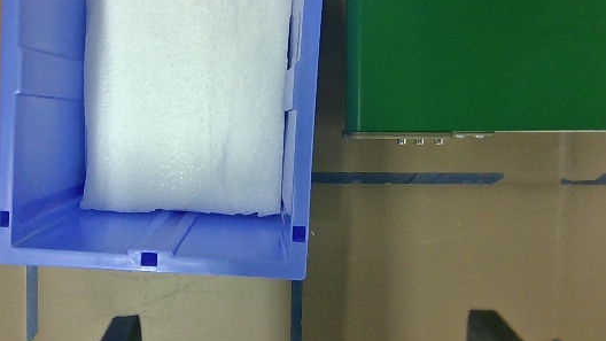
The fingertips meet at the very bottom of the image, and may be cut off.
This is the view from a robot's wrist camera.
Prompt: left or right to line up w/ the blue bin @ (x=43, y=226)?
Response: left

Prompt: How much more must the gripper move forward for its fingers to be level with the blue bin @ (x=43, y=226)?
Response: That'd be 21.6 cm.

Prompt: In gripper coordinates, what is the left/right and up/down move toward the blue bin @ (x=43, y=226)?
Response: Move the gripper 16.8 cm left and 3.2 cm down.

